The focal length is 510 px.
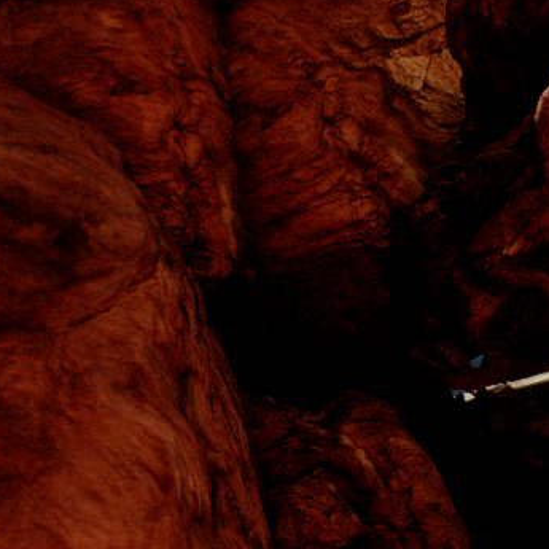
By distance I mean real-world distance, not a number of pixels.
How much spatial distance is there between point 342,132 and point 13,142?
9.50 metres

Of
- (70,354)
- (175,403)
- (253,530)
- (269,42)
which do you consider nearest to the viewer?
(70,354)

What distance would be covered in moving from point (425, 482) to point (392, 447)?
4.15ft

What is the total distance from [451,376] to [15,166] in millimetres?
14609

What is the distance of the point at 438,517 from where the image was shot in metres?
12.7

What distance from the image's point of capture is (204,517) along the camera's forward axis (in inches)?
348

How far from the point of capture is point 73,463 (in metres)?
7.42

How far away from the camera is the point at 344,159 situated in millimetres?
16265

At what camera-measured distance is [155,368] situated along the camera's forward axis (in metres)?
9.89

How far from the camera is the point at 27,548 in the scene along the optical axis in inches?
248

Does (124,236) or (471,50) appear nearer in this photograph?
(124,236)

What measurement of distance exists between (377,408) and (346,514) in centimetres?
358

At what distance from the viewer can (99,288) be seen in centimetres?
997

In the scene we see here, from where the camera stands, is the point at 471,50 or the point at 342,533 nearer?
the point at 342,533

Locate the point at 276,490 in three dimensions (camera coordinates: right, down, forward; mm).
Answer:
(68, 5687, 13126)

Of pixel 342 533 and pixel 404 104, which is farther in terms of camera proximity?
pixel 404 104

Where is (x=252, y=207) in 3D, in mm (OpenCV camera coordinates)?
(-689, -2184, 17159)

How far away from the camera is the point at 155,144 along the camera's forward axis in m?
15.2

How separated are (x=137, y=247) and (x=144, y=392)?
3.30m

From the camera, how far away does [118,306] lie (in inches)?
396

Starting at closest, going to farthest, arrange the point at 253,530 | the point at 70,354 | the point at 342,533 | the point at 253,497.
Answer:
the point at 70,354 < the point at 253,530 < the point at 253,497 < the point at 342,533

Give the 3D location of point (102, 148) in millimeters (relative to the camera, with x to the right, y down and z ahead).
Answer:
(-4419, -3234, 13806)

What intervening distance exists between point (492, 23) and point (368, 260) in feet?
24.4
